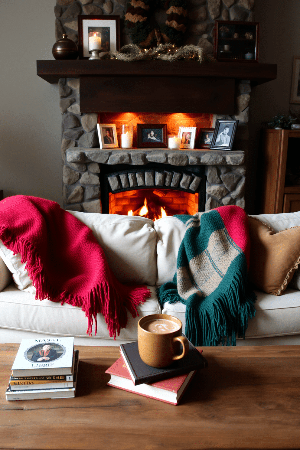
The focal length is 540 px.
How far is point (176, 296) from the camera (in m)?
2.029
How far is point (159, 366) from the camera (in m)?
1.402
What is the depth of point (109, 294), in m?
1.895
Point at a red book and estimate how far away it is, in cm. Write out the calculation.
Pixel: (149, 389)
Endpoints: (105, 372), (184, 391)
Apparent size = sqrt((184 - 105)^2 + (391 - 372)^2) = 81 px
Physical size ≈ 21.2 cm
Distance = focal length * physical size / apparent size = 540 * 21.2 / 81 = 141.3 cm
